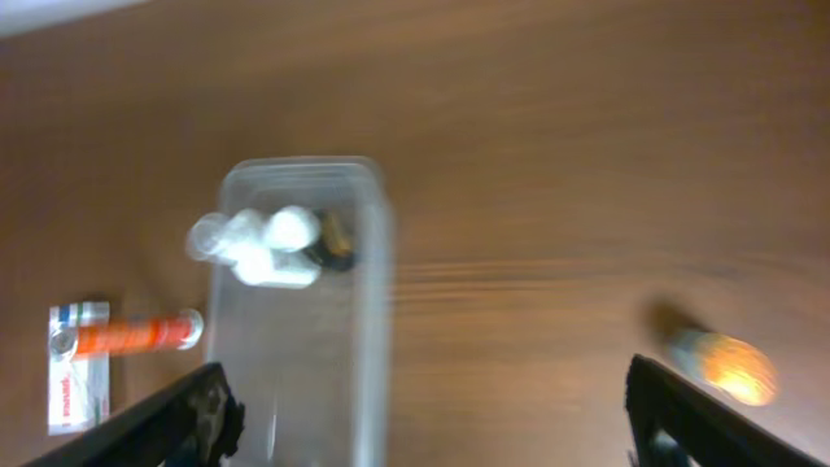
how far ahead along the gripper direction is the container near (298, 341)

0.265 m

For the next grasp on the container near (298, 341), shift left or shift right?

Left

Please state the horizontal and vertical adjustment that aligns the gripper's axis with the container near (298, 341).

Left 0.114 m and down 0.204 m

